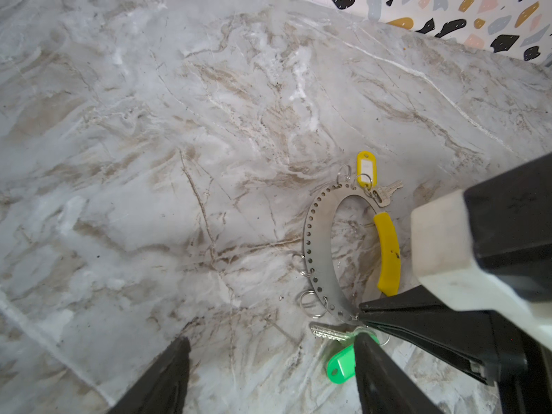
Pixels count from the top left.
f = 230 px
Input: To reach the green key at (328, 331), which vertical direction in the picture must the yellow key at (386, 191) travel?
Output: Down
Input: Tell me: which way should the gripper move sideways to avoid the green key at (328, 331), left or right?
Output: Left
Input: With the gripper fixed, is moving the yellow key at (386, 191) to the right what it would take to align them? (Y/N)
Output: N
Input: Would the fingertips stop short of the yellow key at (386, 191) with the gripper advancing 7.9 cm? (Y/N)
Output: Y
